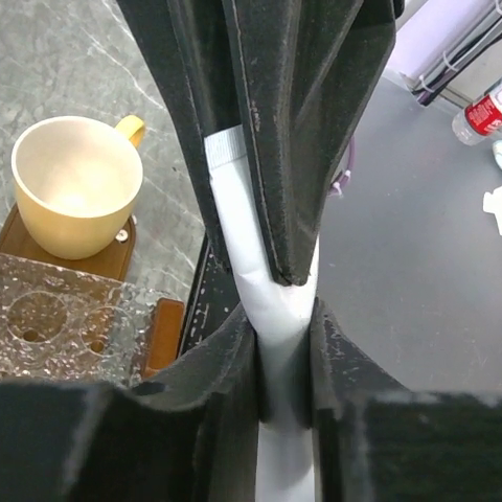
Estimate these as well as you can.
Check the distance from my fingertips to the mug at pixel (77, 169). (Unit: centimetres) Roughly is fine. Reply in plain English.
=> 30 centimetres from the fingertips.
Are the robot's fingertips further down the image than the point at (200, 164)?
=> Yes.
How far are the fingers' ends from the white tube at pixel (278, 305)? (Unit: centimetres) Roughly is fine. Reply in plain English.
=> The gap is 4 centimetres.
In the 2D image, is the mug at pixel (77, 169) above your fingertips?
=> Yes.
